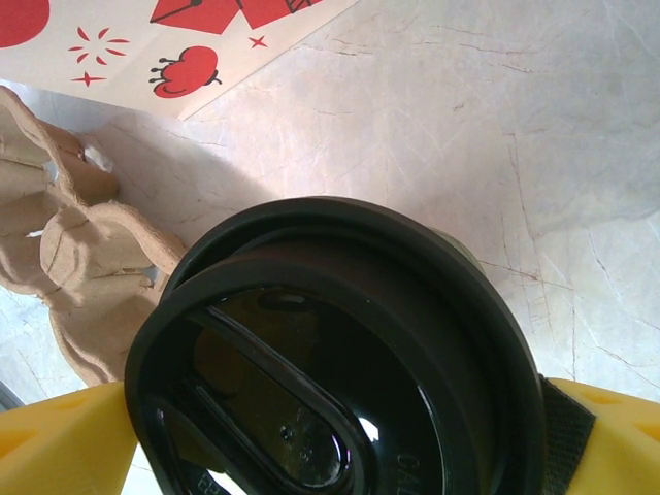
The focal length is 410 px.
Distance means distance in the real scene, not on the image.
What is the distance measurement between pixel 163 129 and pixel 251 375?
19.2 centimetres

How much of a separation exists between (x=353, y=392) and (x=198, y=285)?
3.4 centimetres

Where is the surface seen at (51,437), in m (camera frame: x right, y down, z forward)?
(-0.046, 0.032, 0.068)

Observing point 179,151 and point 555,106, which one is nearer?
point 555,106

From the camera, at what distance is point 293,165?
0.20 meters

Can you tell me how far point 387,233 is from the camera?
7.3 centimetres

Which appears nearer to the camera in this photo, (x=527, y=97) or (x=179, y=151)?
(x=527, y=97)

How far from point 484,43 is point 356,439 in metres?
0.15

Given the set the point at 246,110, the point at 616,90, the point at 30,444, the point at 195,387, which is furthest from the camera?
the point at 246,110

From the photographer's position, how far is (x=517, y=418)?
0.232 feet

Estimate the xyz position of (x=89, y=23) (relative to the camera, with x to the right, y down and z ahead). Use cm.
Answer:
(-8.0, -7.6, 13.6)

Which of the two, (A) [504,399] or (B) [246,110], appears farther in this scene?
(B) [246,110]

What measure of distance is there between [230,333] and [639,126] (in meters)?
0.16

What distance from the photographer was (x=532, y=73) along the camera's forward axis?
6.04 inches

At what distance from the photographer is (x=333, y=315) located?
7.1 centimetres

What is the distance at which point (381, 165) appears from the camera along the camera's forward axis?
7.18 inches

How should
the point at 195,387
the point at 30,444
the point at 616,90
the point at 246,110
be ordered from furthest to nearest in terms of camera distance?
the point at 246,110 → the point at 616,90 → the point at 195,387 → the point at 30,444

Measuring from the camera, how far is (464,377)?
65mm

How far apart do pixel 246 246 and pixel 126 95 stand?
0.462ft

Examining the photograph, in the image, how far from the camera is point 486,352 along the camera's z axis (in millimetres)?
71

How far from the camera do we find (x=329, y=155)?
0.19 m

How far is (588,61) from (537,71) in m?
0.02

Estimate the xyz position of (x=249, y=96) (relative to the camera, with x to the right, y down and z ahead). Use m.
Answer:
(-0.039, -0.078, 0.206)
